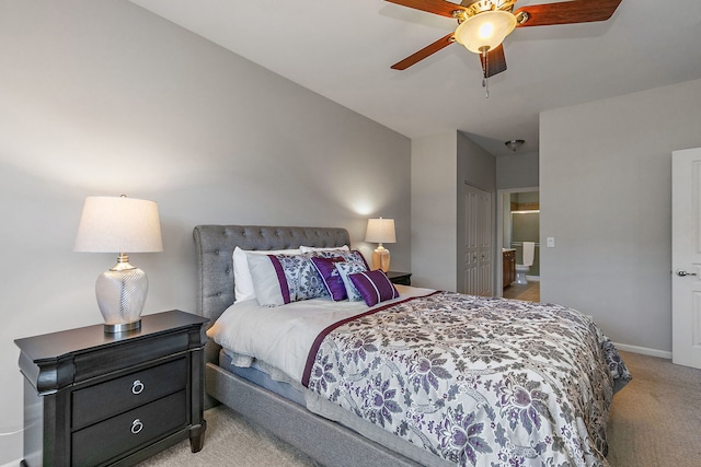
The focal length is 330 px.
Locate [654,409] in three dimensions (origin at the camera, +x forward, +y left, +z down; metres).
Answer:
(2.29, -2.14, 1.24)

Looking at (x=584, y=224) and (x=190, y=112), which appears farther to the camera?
(x=584, y=224)

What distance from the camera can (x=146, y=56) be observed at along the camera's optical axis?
213 cm

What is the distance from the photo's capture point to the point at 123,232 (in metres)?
1.57

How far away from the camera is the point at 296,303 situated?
219cm

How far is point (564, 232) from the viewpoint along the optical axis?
3.77 m

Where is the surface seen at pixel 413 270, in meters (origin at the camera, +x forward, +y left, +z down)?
(4.81, -0.93, 0.55)

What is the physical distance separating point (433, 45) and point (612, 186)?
2.90 m

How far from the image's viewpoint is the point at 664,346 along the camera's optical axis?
326 cm

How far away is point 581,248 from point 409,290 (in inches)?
91.2

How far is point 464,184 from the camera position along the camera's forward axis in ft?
15.7

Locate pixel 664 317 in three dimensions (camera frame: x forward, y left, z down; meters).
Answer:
(3.25, -3.13, 0.84)

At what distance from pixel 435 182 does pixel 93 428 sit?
4.26 meters

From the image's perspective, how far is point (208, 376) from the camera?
2.23 m

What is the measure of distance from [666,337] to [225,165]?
4471 millimetres

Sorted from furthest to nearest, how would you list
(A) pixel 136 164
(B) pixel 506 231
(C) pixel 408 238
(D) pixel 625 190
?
(B) pixel 506 231 > (C) pixel 408 238 > (D) pixel 625 190 > (A) pixel 136 164

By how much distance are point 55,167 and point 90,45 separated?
76cm

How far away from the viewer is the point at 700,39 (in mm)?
2445

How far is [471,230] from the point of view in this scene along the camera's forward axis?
201 inches

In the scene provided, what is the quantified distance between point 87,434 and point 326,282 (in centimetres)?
144

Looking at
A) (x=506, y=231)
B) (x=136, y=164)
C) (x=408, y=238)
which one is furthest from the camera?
(x=506, y=231)

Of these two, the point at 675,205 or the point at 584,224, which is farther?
the point at 584,224

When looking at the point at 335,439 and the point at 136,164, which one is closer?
the point at 335,439
